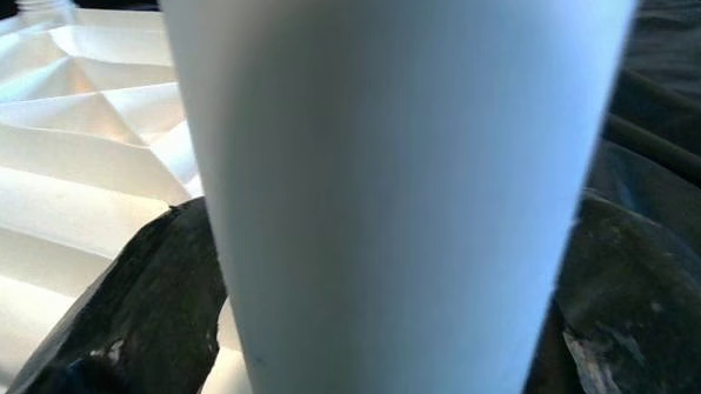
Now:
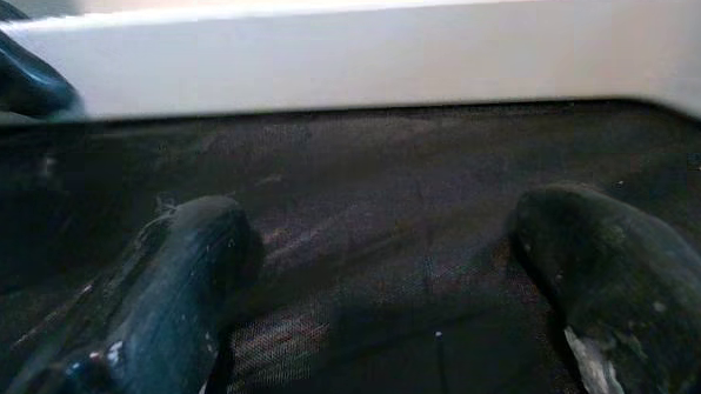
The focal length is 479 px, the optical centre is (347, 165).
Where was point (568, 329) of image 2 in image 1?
on the gripper
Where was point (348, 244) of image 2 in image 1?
out of view
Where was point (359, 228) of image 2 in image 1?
out of view
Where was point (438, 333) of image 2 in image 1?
out of view
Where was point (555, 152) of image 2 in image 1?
out of view
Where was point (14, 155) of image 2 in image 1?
out of view
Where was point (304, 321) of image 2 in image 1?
out of view
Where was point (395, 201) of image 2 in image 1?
out of view
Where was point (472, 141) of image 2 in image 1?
out of view
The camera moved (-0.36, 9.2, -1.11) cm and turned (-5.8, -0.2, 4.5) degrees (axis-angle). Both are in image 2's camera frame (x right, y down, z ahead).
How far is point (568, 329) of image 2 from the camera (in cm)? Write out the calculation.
In image 1: it moves with the camera, so can't triangulate
Depth by eye ≈ 7.7 cm
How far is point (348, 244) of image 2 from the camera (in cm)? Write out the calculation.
In image 1: out of view, so can't triangulate
Depth by eye ≈ 10.2 cm
